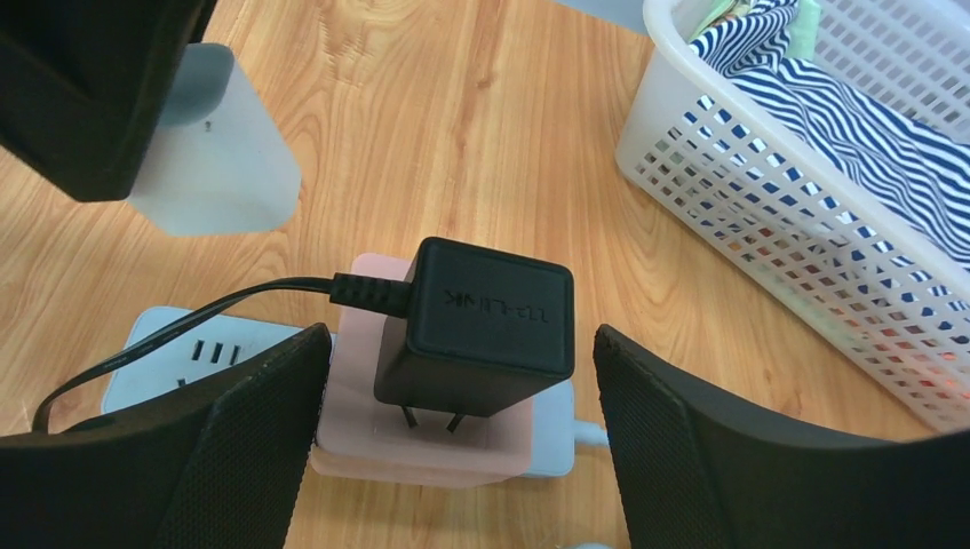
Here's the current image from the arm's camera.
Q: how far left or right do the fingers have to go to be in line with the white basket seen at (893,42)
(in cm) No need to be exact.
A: right: 31 cm
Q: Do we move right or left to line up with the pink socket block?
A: left
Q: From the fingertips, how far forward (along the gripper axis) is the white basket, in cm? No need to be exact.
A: 28 cm
